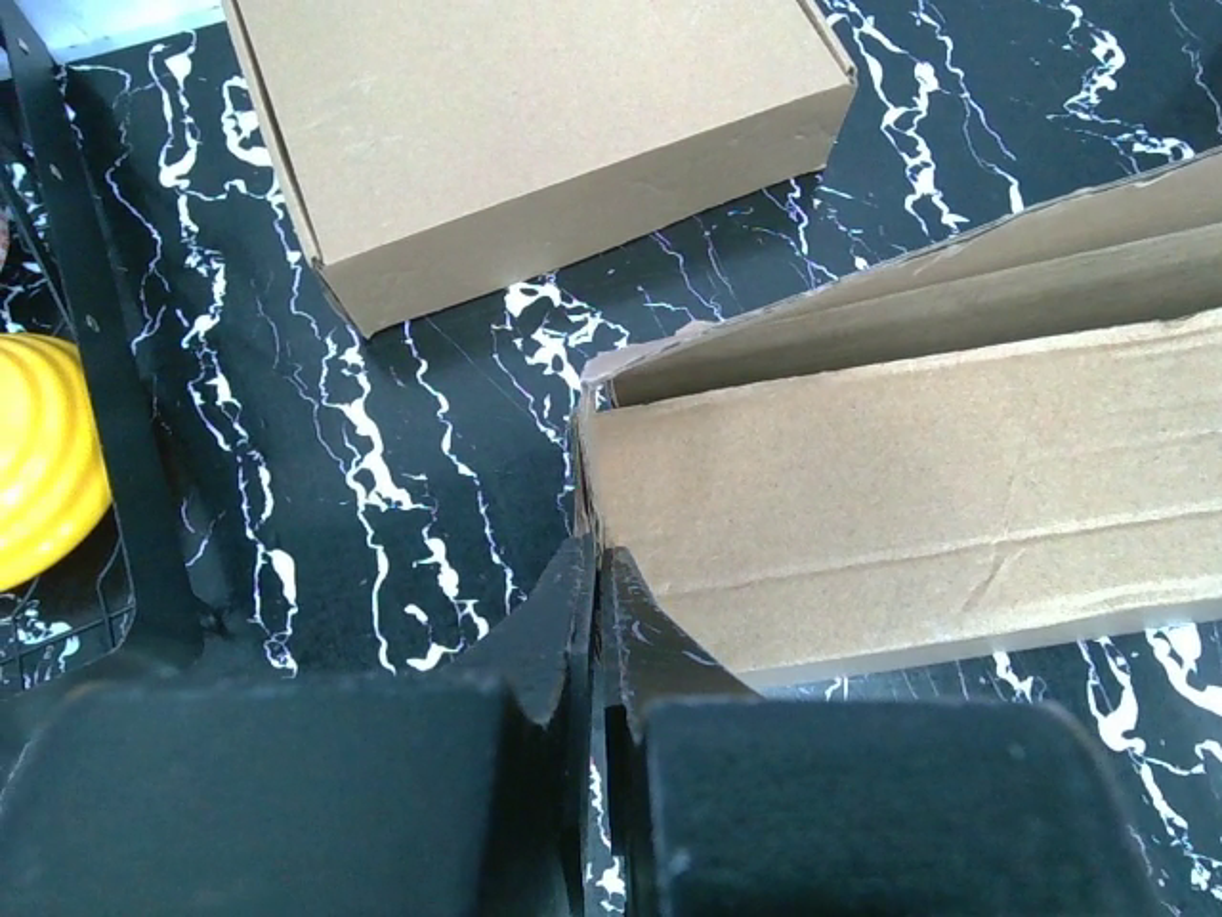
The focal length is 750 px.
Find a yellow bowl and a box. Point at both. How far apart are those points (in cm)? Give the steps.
Yellow bowl: pixel (52, 472), depth ≈ 30.1 cm
Box: pixel (468, 148), depth ≈ 33.1 cm
Gap in the image plane ≈ 21.9 cm
Depth gap = 33.1 − 30.1 = 3.0 cm
Straight-line distance = √(gap in the image plane² + depth gap²) = √(21.9² + 3.0²) = 22.1 cm
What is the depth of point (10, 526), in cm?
29.4
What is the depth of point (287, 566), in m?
0.34
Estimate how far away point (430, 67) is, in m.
0.34
